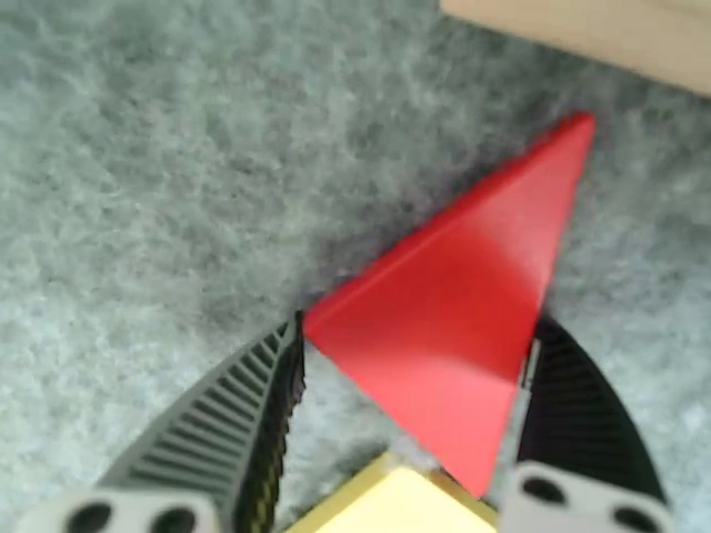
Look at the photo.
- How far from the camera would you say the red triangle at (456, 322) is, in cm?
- It's about 11.3 centimeters away.
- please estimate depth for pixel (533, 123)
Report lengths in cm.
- The depth is 9.8 centimeters.
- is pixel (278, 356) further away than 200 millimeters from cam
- no
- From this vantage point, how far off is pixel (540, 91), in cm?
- 9.3 centimeters or so.
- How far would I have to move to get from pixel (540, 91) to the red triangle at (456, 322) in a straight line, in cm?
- The distance is about 5.1 centimeters.
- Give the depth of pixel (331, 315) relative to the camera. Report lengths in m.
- It's roughly 0.114 meters from the lens.
